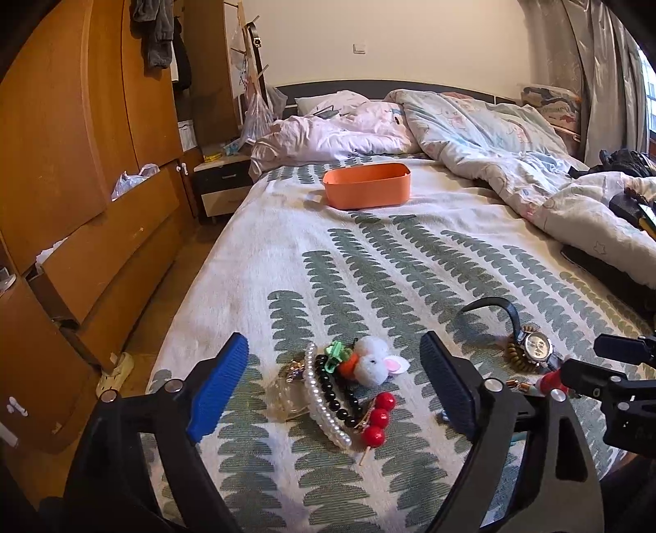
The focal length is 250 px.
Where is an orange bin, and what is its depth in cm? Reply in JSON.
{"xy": [367, 191], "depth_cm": 51.6}
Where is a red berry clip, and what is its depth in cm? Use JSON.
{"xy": [379, 418], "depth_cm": 17.2}
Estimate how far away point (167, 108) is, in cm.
103.8
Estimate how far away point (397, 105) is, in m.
1.083
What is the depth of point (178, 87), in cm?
113.5
